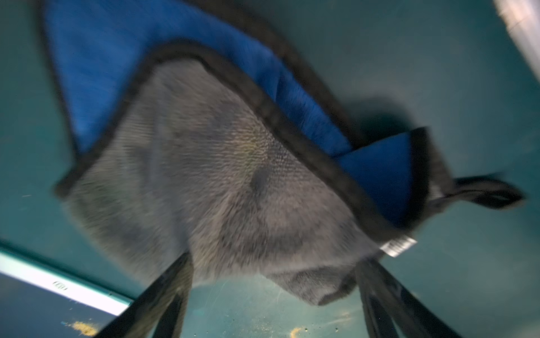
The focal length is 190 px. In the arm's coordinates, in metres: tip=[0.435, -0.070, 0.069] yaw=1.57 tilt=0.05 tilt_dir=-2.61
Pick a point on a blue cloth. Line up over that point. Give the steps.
Blue cloth: pixel (102, 34)
Going straight down, the gripper lands at: (271, 240)
Error right in the picture ≈ -0.092 m
Error up in the picture ≈ 0.101 m
Picture right, in the arm's axes = (cos(yaw), sin(yaw)) = (cos(1.57), sin(1.57)) = (0.001, 1.000)
Picture up, in the arm's axes = (-sin(yaw), cos(yaw)) = (-1.000, 0.001)
Move = error right × picture right + error up × picture up = -0.092 × (0.001, 1.000) + 0.101 × (-1.000, 0.001) = (-0.101, -0.092) m
Target = tip + move = (0.435, -0.070) + (-0.101, -0.092) = (0.334, -0.162) m
Length of the move = √((-0.101)² + (-0.092)²) = 0.137 m
Already lined up (within 0.02 m)? 0.137 ≥ 0.02, so no
